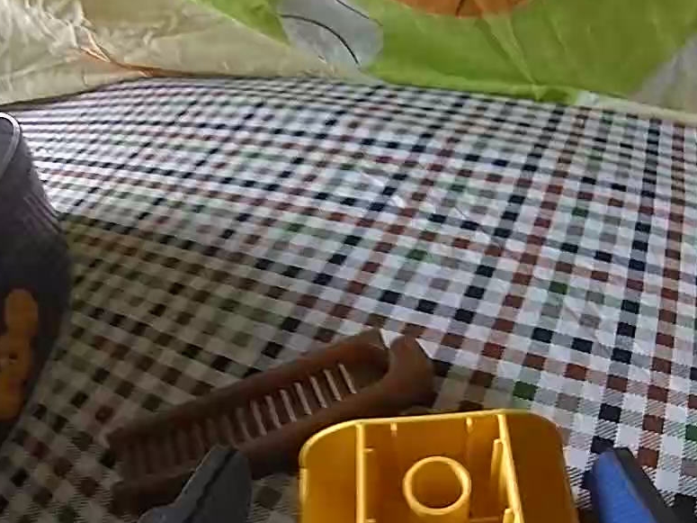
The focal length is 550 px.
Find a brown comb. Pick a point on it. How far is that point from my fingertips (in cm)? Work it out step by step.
Where the fingertips would meet: at (423, 459), depth ≈ 12.9 cm
Brown comb: at (269, 412), depth ≈ 15.0 cm
Ahead = object depth - fingertip depth = 15.0 - 12.9 = 2.1 cm
Right of the fingertips ≈ -4.3 cm
Down from the fingertips ≈ -0.7 cm
Distance = √(ahead² + right² + down²) = √(2.1² + (-4.3)² + (-0.7)²) = 4.8 cm
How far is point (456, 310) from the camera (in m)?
0.192
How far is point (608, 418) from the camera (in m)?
0.158
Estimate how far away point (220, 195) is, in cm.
25.1
